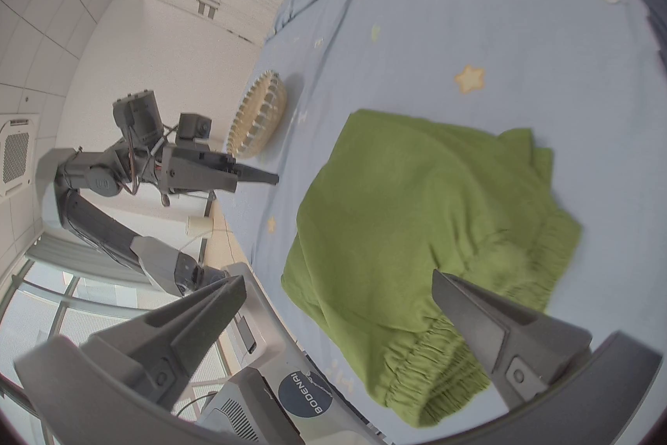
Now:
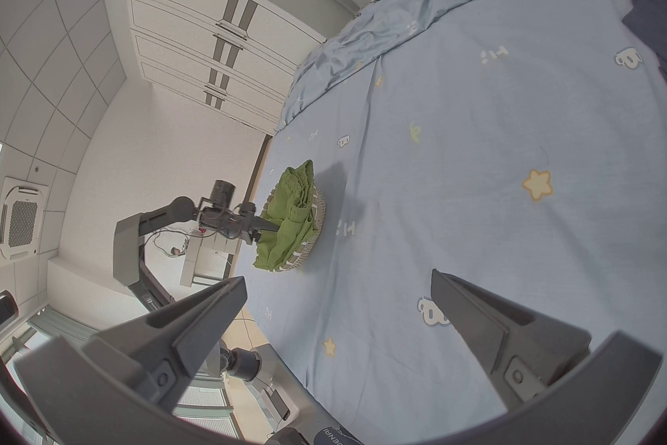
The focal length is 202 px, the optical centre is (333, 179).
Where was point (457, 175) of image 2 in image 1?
[398, 65]
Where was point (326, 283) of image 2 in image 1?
[277, 167]
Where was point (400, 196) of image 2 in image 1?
[347, 85]
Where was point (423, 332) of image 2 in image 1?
hidden
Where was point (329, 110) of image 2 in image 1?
[313, 16]
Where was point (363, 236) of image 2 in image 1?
[312, 122]
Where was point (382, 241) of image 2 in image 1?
[325, 124]
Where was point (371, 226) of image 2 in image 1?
[319, 113]
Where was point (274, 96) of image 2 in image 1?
[270, 7]
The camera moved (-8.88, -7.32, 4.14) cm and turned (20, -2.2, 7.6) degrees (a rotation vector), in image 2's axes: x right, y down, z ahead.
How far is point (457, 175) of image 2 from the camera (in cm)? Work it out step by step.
Match in image 1: (398, 65)
Lens distortion: too large to triangulate
Estimated depth ≈ 26.2 cm
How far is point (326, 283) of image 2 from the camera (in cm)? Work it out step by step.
Match in image 1: (277, 167)
Lens distortion: small
Corrected for the turn = (277, 167) rotated by (-20, 2.2, -7.6) degrees = (287, 246)
Shift in x = 287 − 326 = -39 px
Pixels from centre = 287 − 333 = -46 px
Depth = (focal length × move right − pixels from centre × move ahead) ÷ shift = (202 × (-8.88) − (-46) × 4.14) ÷ (-39) = (-1793.76 − (-190.44)) ÷ (-39) = -1603.32 ÷ (-39) = 41.1 cm
